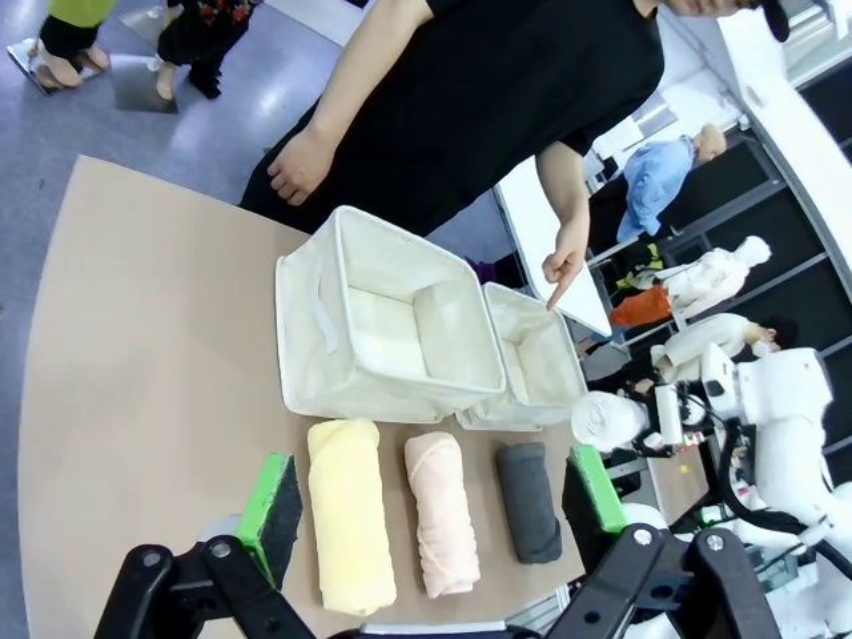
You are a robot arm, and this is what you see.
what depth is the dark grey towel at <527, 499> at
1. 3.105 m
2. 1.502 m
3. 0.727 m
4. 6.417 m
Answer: 3.
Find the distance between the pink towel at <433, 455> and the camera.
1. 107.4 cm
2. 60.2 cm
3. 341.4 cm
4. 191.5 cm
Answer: 2.
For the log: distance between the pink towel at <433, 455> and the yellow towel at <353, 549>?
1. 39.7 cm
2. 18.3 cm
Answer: 2.
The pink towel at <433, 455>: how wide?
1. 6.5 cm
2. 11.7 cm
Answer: 1.
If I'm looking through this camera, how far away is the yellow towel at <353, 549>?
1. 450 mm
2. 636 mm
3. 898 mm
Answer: 1.
